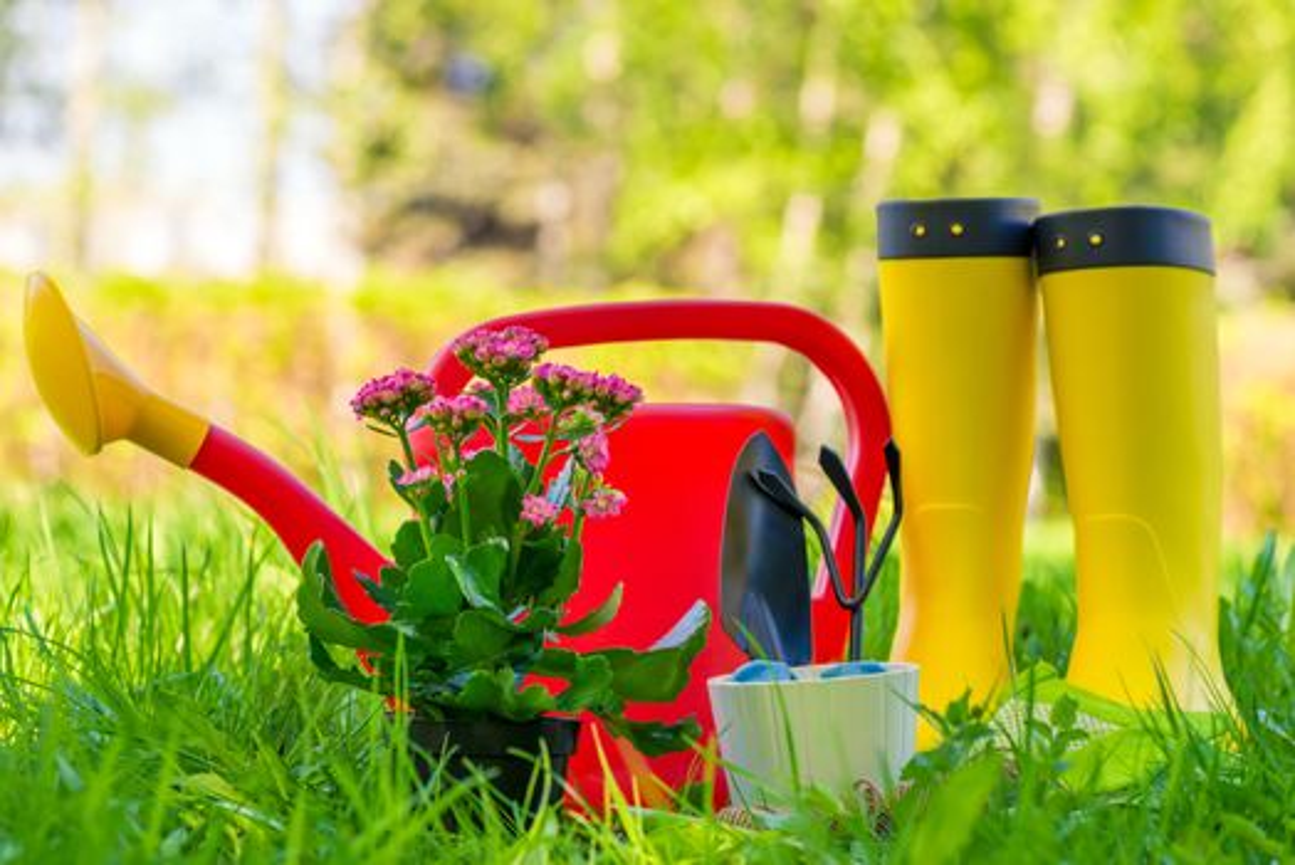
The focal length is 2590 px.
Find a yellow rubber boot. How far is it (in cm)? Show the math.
Position in the image: (957, 431)
Opposite edges: (932, 737), (957, 203)
Apparent size = sqrt((957 - 932)**2 + (737 - 203)**2) = 535 px
Real size ~ 39.7 cm
Distance from the camera = focal length * real size / apparent size = 2590 * 39.7 / 535 = 192.2 cm
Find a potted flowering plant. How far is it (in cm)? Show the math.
Position in the image: (500, 569)
Opposite edges: (475, 332), (520, 797)
Apparent size = sqrt((520 - 475)**2 + (797 - 332)**2) = 467 px
Real size ~ 28.0 cm
Distance from the camera = focal length * real size / apparent size = 2590 * 28.0 / 467 = 155.3 cm
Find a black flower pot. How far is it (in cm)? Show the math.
Position in the image: (500, 755)
Opposite edges: (411, 742), (567, 762)
Apparent size = sqrt((567 - 411)**2 + (762 - 742)**2) = 157 px
Real size ~ 9.4 cm
Distance from the camera = focal length * real size / apparent size = 2590 * 9.4 / 157 = 155.1 cm
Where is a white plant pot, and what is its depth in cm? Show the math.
Position in the image: (814, 730)
Opposite edges: (720, 745), (915, 717)
Apparent size = sqrt((915 - 720)**2 + (745 - 717)**2) = 197 px
Real size ~ 11.9 cm
Distance from the camera = focal length * real size / apparent size = 2590 * 11.9 / 197 = 156.5 cm
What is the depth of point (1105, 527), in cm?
190.0
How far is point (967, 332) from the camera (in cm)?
192.5
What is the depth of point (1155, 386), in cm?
187.9
